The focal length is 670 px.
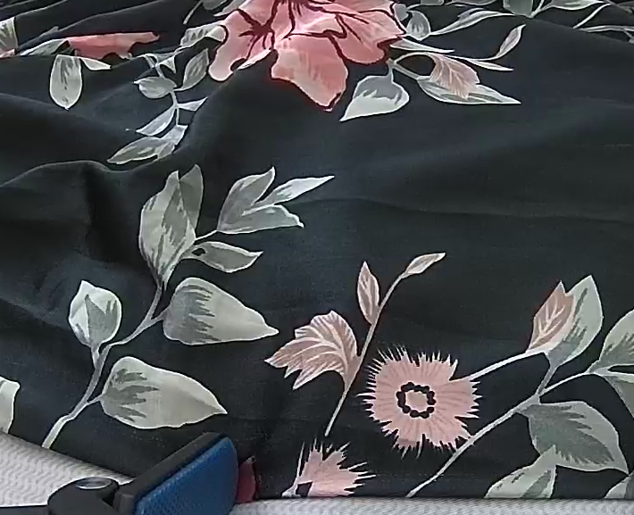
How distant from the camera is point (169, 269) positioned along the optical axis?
185mm

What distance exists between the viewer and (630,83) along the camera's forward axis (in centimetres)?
22.2

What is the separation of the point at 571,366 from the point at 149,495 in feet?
0.327

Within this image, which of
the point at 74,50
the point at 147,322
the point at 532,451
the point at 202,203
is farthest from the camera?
the point at 74,50

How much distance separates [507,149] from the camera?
8.06 inches

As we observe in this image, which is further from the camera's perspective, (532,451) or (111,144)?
(111,144)

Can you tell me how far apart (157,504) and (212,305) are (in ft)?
0.248

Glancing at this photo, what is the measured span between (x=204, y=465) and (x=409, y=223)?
93mm

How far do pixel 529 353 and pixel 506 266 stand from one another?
0.028 metres

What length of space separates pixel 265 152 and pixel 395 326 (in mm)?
86

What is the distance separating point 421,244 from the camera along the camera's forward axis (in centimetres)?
18.1

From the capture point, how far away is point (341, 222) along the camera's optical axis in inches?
7.52

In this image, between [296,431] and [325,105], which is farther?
[325,105]

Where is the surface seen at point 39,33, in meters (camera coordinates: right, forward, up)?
(-0.154, 0.323, 0.118)

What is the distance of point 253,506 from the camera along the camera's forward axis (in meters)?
0.138

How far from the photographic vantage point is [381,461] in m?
0.140

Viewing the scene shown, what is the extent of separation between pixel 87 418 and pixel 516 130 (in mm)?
159

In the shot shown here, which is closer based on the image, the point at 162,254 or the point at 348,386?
the point at 348,386

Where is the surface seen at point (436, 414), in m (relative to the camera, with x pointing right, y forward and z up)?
(0.026, 0.146, -0.035)

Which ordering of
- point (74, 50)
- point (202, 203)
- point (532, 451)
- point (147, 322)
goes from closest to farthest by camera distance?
1. point (532, 451)
2. point (147, 322)
3. point (202, 203)
4. point (74, 50)

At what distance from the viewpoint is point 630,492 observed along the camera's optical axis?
4.89 inches

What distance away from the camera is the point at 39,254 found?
0.200m

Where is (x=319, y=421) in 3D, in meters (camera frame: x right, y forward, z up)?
(0.000, 0.148, -0.037)
